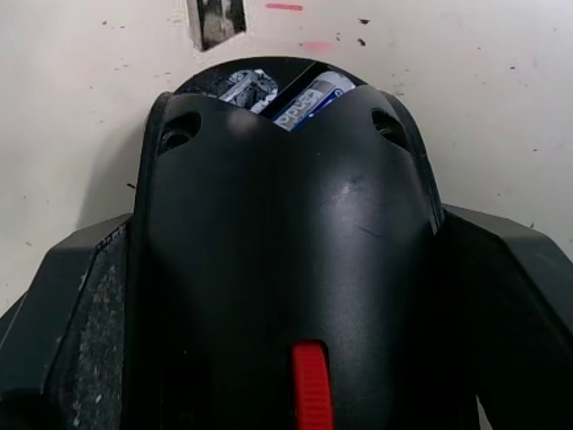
whether the spot at (331, 246) is farther from the viewer than the spot at (406, 44)
Options: No | Yes
No
Out of the spot at (72, 179) and the spot at (316, 248), which one is the farther away?
Options: the spot at (316, 248) | the spot at (72, 179)
the spot at (72, 179)
Estimate the real-world distance between the spot at (406, 44) and the spot at (93, 347).
Options: 0.208 metres | 0.126 metres | 0.345 metres
0.126 metres
From where this photo was taken, how far away is the spot at (93, 347)?
Options: 0.065 metres | 0.035 metres
0.065 metres
Say the depth of the spot at (224, 242).
Options: 0.083 metres | 0.654 metres | 0.329 metres | 0.166 metres
0.083 metres
